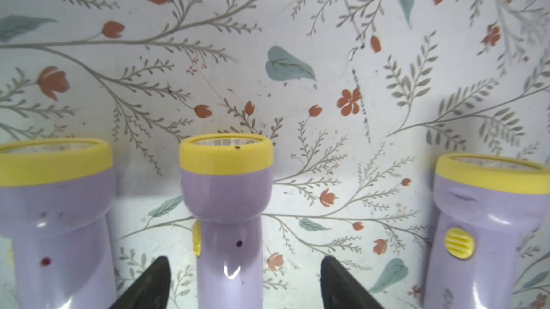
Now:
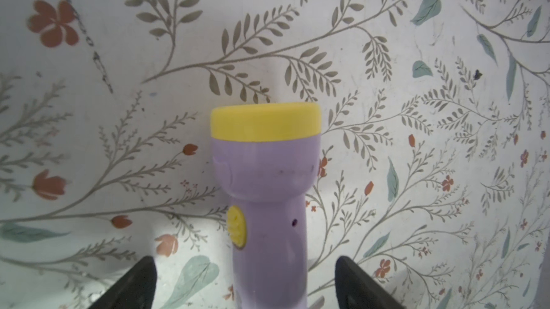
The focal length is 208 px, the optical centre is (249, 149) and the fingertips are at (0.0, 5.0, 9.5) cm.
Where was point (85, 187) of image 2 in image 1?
[344, 201]
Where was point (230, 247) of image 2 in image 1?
[418, 256]
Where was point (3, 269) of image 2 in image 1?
[296, 245]
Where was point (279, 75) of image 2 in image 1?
[475, 130]
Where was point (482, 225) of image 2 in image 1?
out of view
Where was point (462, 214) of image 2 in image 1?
out of view
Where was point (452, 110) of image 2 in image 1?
out of view
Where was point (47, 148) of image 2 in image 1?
[330, 175]
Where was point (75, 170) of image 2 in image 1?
[341, 190]
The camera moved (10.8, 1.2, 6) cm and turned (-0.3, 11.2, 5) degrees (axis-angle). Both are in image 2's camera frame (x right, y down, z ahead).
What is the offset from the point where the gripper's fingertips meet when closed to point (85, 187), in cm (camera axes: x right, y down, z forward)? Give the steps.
Match in image 1: (344, 201)
Lens distortion: small
Corrected for the turn = (344, 201) rotated by (0.3, -11.2, -5) degrees = (302, 190)
Disparity in x = 302 - 85 = 217 px
Pixels from centre = 302 - 249 = 53 px
Depth = (focal length * move right - pixels from centre * move ahead) / disparity = (208 * 10.8 - 53 * 6) / 217 = (2246.4 - 318) / 217 = 1928.4 / 217 = 8.9 cm
Right of the camera = (x - centre x) * depth / focal length = (85 - 249) * 8.9 / 208 = -7.0 cm
Down from the camera = (y - centre y) * depth / focal length = (187 - 149) * 8.9 / 208 = 1.6 cm
Offset = (right, down, depth) - fingertips = (-7.0, 1.6, 8.9) - (0.0, 5.0, 9.5) = (-7.0, -3.4, -0.6) cm
Is that point where the fingertips would close? no
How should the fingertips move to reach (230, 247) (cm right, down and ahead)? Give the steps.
Match in image 1: (418, 256)
Lens distortion: small
Corrected for the turn = (418, 256) rotated by (0.3, -11.2, -5) degrees = (366, 230)
Disparity in x = 366 - 230 = 136 px
Pixels from centre = 366 - 249 = 117 px
Depth = (focal length * move right - pixels from centre * move ahead) / disparity = (208 * 10.8 - 117 * 6) / 136 = (2246.4 - 702) / 136 = 1544.4 / 136 = 11.4 cm
Right of the camera ~ -1.0 cm
Down from the camera ~ 5.0 cm
Offset = (right, down, depth) - fingertips = (-1.0, 5.0, 11.4) - (0.0, 5.0, 9.5) = (-1.0, 0.0, 1.9) cm
Is that point where the fingertips would close? no
